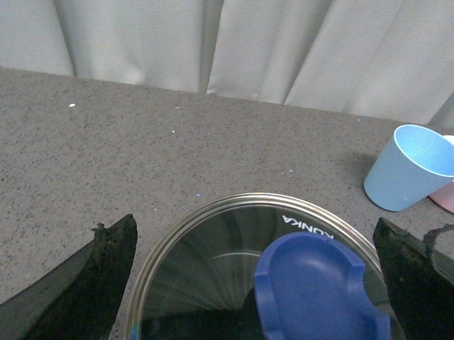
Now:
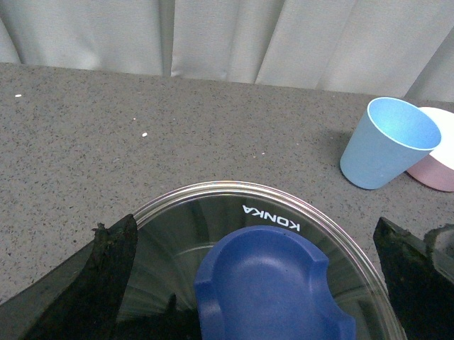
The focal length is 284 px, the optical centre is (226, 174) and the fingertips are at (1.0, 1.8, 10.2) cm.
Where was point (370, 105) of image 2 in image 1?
[397, 131]
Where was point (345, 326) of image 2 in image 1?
[380, 320]
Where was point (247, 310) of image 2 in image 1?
[296, 302]
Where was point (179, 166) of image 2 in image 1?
[213, 177]
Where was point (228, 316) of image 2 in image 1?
[280, 306]
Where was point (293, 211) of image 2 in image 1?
[325, 224]
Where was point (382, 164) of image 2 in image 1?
[406, 188]
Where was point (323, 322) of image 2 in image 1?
[360, 316]
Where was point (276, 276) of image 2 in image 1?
[320, 275]
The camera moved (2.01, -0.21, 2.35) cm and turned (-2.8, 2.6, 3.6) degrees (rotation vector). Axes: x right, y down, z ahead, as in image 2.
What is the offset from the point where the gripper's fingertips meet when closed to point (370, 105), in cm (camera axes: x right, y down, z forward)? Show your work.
In image 1: (397, 131)
Lens distortion: small
Without the rotation = (397, 131) rotated by (2.8, -2.6, -3.6) degrees = (378, 108)
Disparity in x = 378 - 370 = 8 px, too small to triangulate
Depth ~ 28.9 cm
Right of the camera ~ 14.8 cm
Down from the camera ~ -7.1 cm
Offset = (right, down, depth) - fingertips = (14.8, -7.1, 28.9) - (1.0, 1.8, 10.2) = (13.8, -8.9, 18.7) cm
Between the fingers? no
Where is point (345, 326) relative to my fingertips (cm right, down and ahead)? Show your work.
In image 1: (380, 320)
Lens distortion: small
Without the rotation = (380, 320) rotated by (2.8, -2.6, -3.6) degrees = (368, 291)
Disparity in y = 291 - 326 = -35 px
Pixels from centre = 291 - 174 = 117 px
Depth = (focal length * move down - pixels from centre * move ahead) / disparity = (284 * (-0.21) - 117 * 2.35) / (-35) = (-59.64 - 274.95) / (-35) = -334.59 / (-35) = 9.6 cm
Right of the camera = (x - centre x) * depth / focal length = (345 - 226) * 9.6 / 284 = 4.0 cm
Down from the camera = (y - centre y) * depth / focal length = (326 - 174) * 9.6 / 284 = 5.1 cm
Offset = (right, down, depth) - fingertips = (4.0, 5.1, 9.6) - (1.0, 1.8, 10.2) = (3.0, 3.3, -0.6) cm
Between the fingers? no
